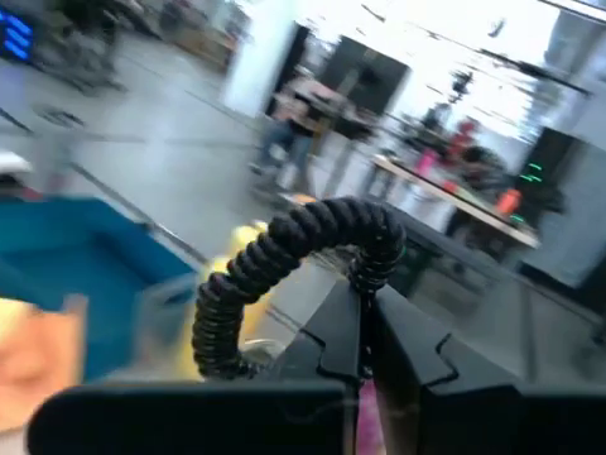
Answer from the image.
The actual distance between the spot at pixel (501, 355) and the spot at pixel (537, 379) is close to 27 cm.
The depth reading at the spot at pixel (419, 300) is 324 cm.
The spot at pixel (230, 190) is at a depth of 374 cm.
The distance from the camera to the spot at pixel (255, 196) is 387 cm.
